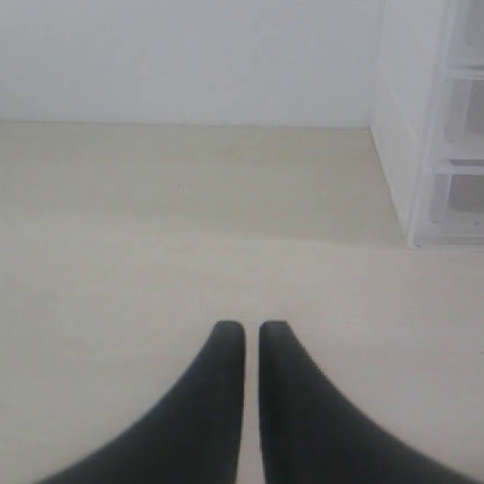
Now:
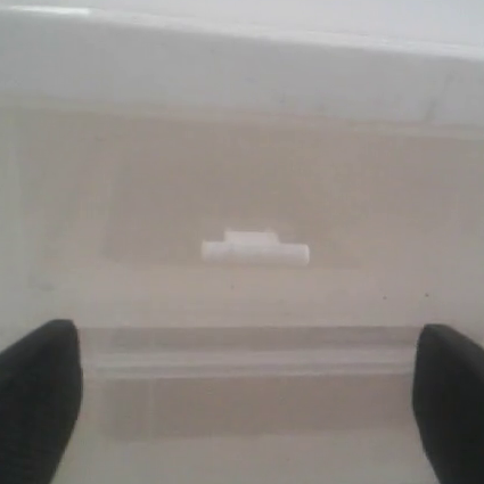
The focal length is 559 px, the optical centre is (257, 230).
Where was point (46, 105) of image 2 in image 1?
out of view
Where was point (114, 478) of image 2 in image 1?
[482, 142]
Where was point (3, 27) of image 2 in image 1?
out of view
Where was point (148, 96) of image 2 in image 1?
out of view
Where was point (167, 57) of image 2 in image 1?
out of view
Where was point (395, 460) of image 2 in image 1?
out of view
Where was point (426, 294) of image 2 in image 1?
out of view
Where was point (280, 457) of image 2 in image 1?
out of view
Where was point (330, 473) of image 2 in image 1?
out of view
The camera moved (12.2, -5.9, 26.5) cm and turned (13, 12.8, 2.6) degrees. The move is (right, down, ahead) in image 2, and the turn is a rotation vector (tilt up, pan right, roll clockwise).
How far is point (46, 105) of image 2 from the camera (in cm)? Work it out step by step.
Match in image 1: out of view, so can't triangulate
Estimated depth ≈ 13.3 cm
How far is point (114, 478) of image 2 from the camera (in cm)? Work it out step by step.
Match in image 1: (482, 142)
Lens distortion: small
Corrected for the turn = (482, 142) rotated by (-13, -12.8, -2.6) degrees = (344, 265)
Disparity in x = 344 − 114 = 230 px
Pixels from centre = 344 − 257 = 87 px
Depth = (focal length × move right − pixels from centre × move ahead) / disparity = (559 × 12.2 − 87 × 26.5) / 230 = (6819.8 − 2305.5) / 230 = 4514.3 / 230 = 19.6 cm
